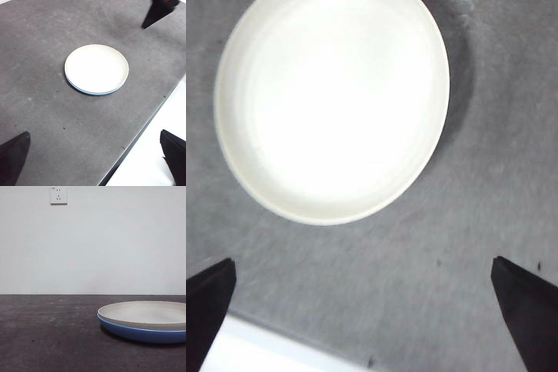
The depth of the spot at (555, 250) is 26.8 cm.
Relative to the camera, the white plate at pixel (333, 105) sits at a depth of 30.7 cm.
The 3D distance between the white plate at pixel (333, 105) and the spot at (287, 153) comes to 6.0 cm.
The vector from the spot at (386, 196) to the spot at (211, 83) has a length of 21.1 cm.
From the look of it, the spot at (330, 152) is 30.9 cm from the camera.
The camera sees the spot at (287, 153) at a depth of 31.4 cm.
The picture puts the spot at (386, 196) at a depth of 27.4 cm.
The spot at (350, 80) has a depth from the camera of 30.3 cm.
